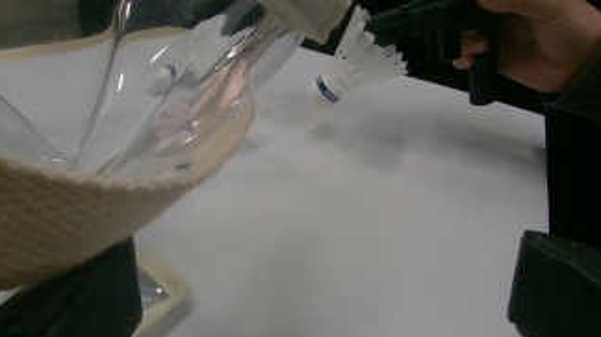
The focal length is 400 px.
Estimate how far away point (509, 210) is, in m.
0.31
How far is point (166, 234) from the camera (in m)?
0.22
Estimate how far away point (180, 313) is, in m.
0.18
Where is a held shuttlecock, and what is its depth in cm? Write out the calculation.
Location: (357, 60)
Edges: (335, 48), (387, 77)
Size in the image = sqrt((387 - 335)^2 + (77 - 48)^2) = 60 px
Real size: about 5.0 cm
Distance from the camera = focal length * real size / size in the image = 400 * 5.0 / 60 = 33.3 cm
